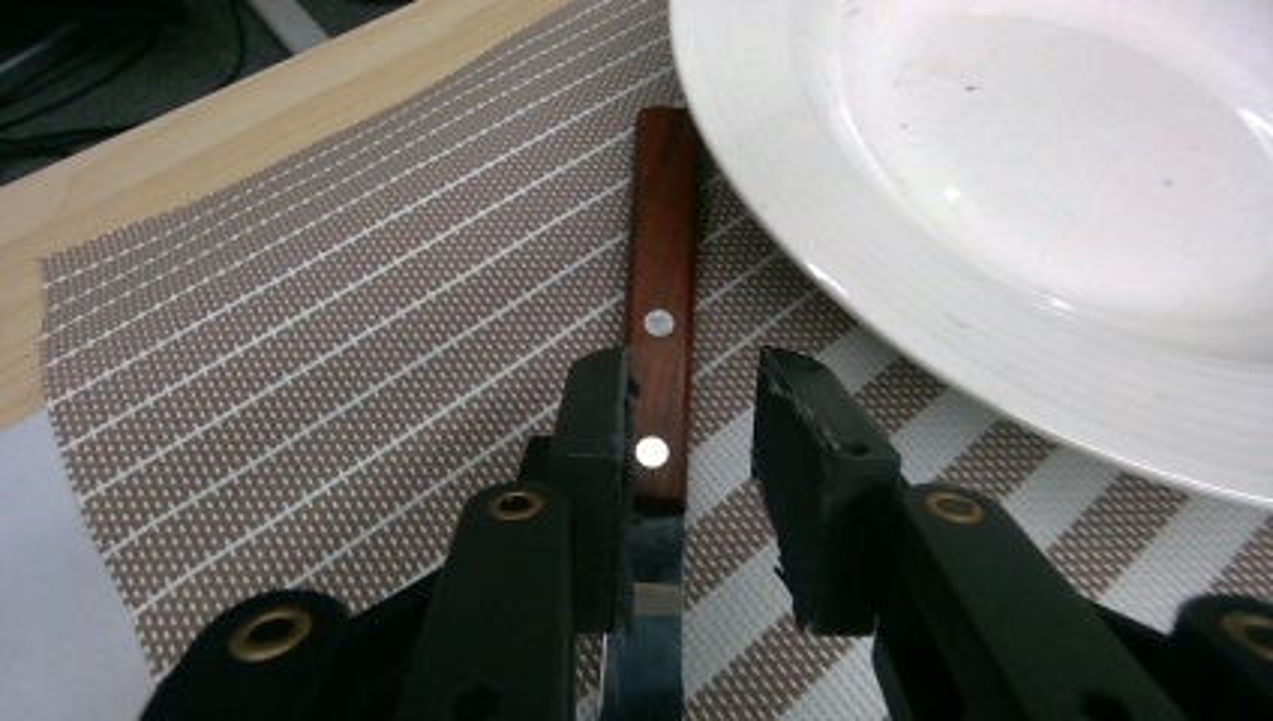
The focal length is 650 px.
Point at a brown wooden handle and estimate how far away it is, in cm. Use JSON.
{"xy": [665, 184], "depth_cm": 13.5}
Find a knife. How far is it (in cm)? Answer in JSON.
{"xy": [644, 686], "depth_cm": 8.8}
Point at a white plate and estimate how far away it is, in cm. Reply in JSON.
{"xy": [995, 157], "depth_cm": 15.4}
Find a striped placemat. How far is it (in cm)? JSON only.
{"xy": [316, 337], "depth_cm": 13.9}
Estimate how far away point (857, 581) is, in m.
0.07
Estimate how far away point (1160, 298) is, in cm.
13.8
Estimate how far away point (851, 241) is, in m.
0.11
